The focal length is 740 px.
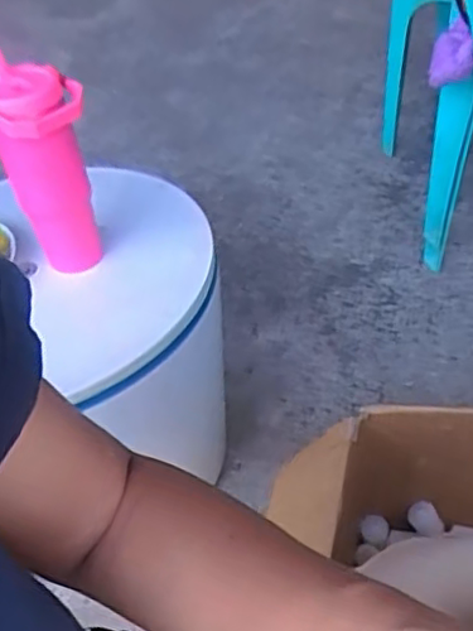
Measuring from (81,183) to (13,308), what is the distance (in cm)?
68.5

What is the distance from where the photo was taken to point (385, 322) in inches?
55.91

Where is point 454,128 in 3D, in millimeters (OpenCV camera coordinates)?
(392, -333, 1296)

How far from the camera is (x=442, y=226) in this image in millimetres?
1476

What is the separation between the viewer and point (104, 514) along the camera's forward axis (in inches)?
13.86

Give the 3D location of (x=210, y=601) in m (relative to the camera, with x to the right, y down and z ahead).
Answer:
(-0.011, 0.129, 0.330)

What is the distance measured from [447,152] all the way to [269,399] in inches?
22.19

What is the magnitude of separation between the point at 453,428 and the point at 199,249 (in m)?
0.41

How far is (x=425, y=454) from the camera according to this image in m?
0.94

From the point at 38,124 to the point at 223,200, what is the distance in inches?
44.71

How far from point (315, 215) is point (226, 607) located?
4.960ft

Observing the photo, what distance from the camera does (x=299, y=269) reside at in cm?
159.5

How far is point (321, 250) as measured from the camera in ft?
5.40

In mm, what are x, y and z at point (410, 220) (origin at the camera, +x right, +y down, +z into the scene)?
(402, -217, 1669)

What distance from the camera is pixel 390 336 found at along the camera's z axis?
138.9cm

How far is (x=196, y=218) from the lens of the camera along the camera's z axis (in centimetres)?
105.5

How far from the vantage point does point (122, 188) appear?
1.13 meters
